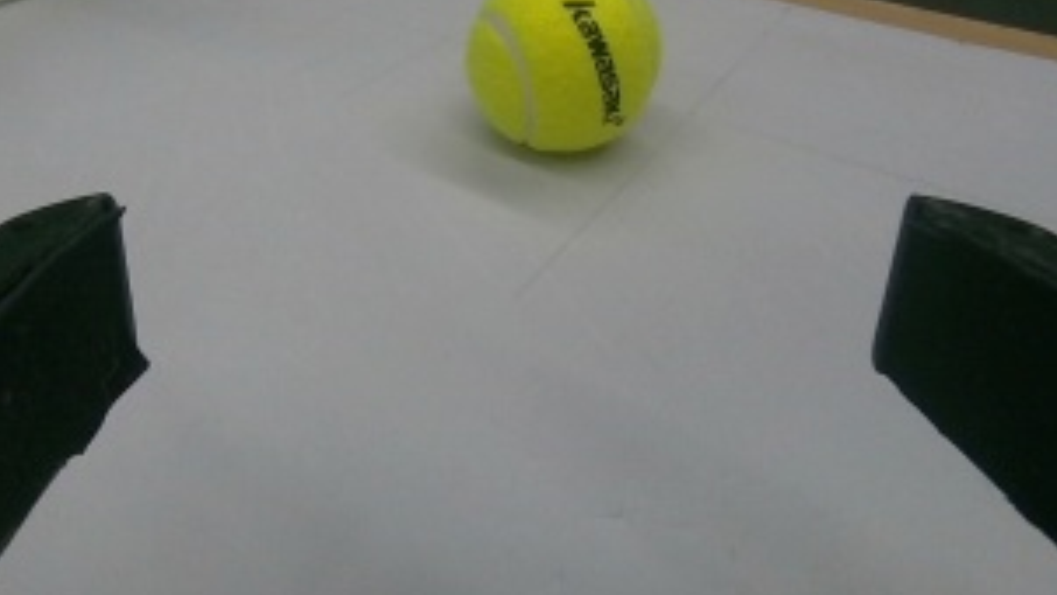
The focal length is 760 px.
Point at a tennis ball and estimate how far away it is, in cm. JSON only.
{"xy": [568, 43], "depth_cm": 23.7}
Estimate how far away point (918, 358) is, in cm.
8.6
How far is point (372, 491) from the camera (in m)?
0.16
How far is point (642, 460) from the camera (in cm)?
17.3
